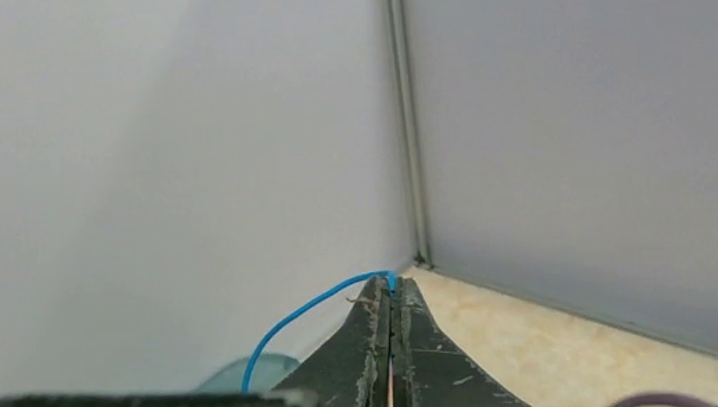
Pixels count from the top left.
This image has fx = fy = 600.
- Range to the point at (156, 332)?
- 0.798 m
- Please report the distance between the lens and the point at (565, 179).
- 0.961 m
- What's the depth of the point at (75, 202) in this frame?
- 0.685 m
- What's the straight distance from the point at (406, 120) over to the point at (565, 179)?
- 0.310 m
